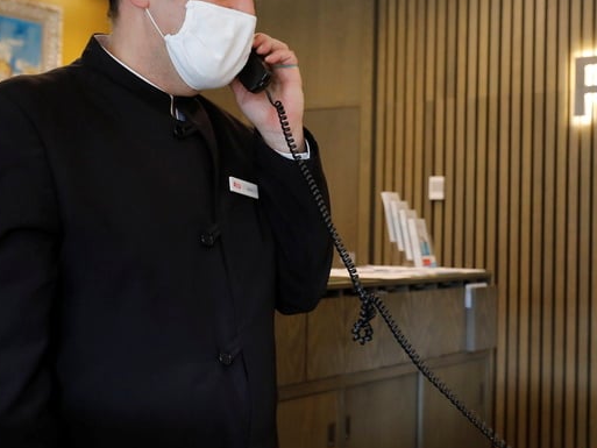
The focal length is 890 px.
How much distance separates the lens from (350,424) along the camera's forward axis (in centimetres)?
332

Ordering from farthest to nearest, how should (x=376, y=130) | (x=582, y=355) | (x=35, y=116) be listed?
(x=376, y=130) > (x=582, y=355) > (x=35, y=116)

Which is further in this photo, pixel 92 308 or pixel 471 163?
pixel 471 163

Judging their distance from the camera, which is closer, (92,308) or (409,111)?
(92,308)

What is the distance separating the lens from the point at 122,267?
63.4 inches

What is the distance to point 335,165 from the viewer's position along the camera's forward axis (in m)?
6.74

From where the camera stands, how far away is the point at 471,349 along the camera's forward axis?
407 centimetres

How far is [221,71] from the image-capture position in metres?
1.83

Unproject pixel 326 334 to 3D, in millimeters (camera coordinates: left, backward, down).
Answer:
(-100, -3167, 394)

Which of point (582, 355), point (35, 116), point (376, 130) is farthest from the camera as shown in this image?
point (376, 130)

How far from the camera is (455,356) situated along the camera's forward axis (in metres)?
3.97

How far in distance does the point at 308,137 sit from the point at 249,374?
1.92ft

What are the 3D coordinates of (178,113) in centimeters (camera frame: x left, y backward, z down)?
(24, -183, -22)

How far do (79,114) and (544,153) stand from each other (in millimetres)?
4480

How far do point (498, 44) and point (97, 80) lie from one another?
460 centimetres

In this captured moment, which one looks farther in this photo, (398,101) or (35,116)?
(398,101)

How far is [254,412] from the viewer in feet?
5.67

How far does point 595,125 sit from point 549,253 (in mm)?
854

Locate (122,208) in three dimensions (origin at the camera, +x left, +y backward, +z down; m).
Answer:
(0.32, -1.63, -0.03)

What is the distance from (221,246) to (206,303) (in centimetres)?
13

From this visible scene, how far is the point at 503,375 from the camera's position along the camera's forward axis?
5.86 m

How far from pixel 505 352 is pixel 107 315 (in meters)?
4.63

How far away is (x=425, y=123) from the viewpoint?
6264mm
